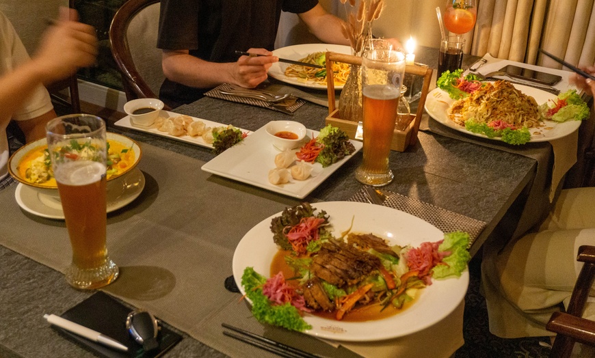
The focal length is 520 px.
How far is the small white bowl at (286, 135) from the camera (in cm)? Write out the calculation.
Opposite edges: (265, 131), (306, 131)
Actual size ≈ 12.3 cm
Size in the image = 306 − 265 = 41 px
Distance from the camera = focal length × actual size / size in the image = 520 × 12.3 / 41 = 156.0 cm
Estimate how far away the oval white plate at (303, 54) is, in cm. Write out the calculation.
Opposite edges: (270, 68), (347, 76)
Actual size ≈ 36.1 cm
Size in the image = √((347 − 270)² + (76 − 68)²) = 77 px
Distance from the camera = focal length × actual size / size in the image = 520 × 36.1 / 77 = 243.8 cm
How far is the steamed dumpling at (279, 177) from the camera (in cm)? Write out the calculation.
Opposite edges: (268, 176), (291, 176)
Actual size ≈ 6.1 cm
Size in the image = 291 − 268 = 23 px
Distance from the camera = focal length × actual size / size in the image = 520 × 6.1 / 23 = 137.9 cm
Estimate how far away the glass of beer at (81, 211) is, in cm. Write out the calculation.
Opposite edges: (74, 113), (91, 289)
Actual size ≈ 33.1 cm
Size in the image = √((91 − 74)² + (289 − 113)²) = 177 px
Distance from the camera = focal length × actual size / size in the image = 520 × 33.1 / 177 = 97.2 cm
